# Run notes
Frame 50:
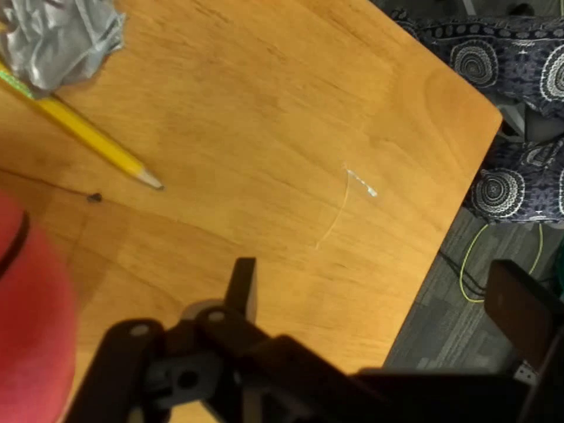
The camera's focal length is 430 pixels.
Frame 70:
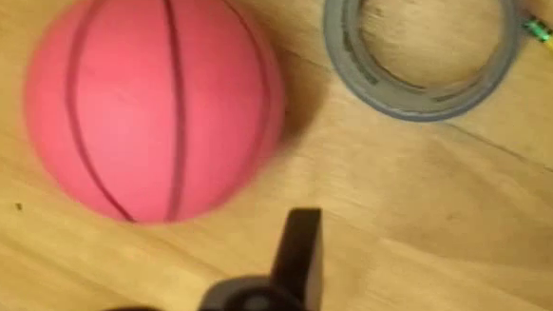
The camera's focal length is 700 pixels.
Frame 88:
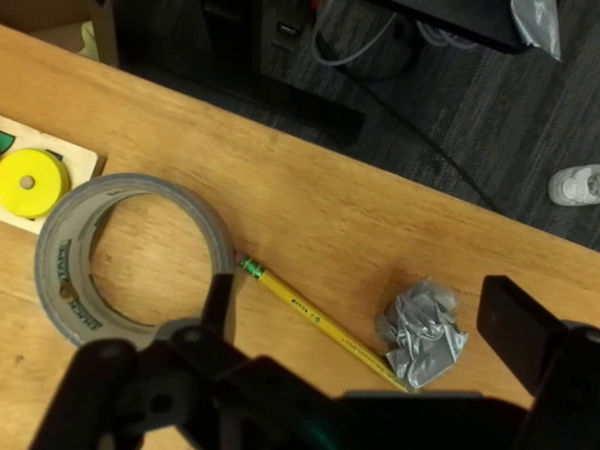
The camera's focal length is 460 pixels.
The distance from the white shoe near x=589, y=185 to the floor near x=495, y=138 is 238 millimeters.
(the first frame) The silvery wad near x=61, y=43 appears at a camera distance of 154 millimeters.
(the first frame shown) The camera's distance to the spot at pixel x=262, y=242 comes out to 240 millimeters.
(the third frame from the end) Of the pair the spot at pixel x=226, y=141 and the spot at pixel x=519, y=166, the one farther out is the spot at pixel x=519, y=166.
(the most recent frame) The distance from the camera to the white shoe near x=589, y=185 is 1142 millimeters.
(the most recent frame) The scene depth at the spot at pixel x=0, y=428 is 256 millimeters.
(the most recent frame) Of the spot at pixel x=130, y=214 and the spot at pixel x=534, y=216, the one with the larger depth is the spot at pixel x=534, y=216.
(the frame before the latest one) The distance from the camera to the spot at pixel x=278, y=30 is 383 millimeters.
